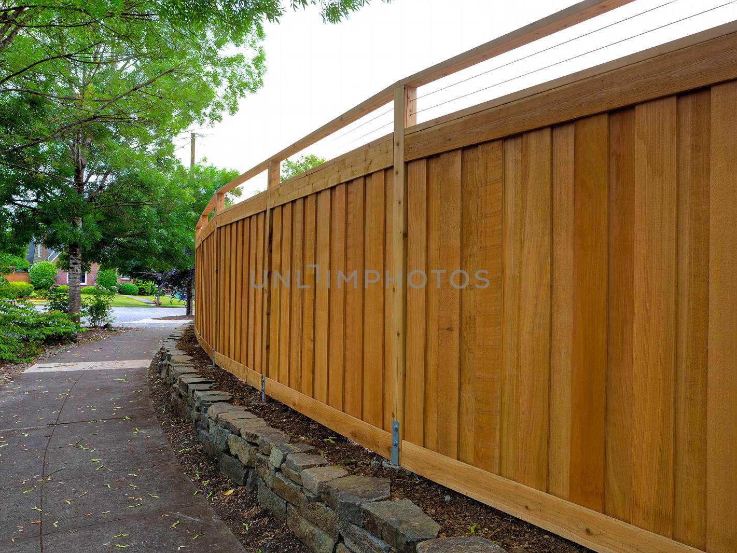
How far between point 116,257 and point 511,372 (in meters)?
13.2

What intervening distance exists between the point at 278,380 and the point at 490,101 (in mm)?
2673

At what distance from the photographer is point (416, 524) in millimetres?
1809

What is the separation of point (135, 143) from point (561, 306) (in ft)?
40.5

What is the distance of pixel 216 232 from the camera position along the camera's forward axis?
5.89 metres

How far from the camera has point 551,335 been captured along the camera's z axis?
5.79ft

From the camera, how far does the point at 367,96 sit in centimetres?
292

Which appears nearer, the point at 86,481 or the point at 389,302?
the point at 389,302

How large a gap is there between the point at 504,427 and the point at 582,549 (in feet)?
1.59

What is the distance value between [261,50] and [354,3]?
6746 mm

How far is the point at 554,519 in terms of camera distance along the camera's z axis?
1.70 m

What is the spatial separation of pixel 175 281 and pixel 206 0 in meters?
16.7

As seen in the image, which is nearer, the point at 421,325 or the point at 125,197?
the point at 421,325

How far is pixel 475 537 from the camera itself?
5.58 feet

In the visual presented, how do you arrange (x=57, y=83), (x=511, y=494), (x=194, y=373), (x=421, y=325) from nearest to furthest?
(x=511, y=494) → (x=421, y=325) → (x=194, y=373) → (x=57, y=83)

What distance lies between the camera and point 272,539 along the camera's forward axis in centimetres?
249

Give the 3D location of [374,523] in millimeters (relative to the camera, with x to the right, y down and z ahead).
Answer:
(24, 1037, 1899)

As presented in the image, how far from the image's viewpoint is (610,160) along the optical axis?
1.61 metres

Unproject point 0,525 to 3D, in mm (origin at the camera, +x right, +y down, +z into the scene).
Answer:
(-2088, 1413, 2565)

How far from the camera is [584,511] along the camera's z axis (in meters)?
1.62

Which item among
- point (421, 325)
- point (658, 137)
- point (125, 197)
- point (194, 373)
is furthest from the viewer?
point (125, 197)

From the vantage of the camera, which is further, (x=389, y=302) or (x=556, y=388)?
(x=389, y=302)

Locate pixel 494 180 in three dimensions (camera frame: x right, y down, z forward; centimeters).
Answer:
(55, -42, 199)
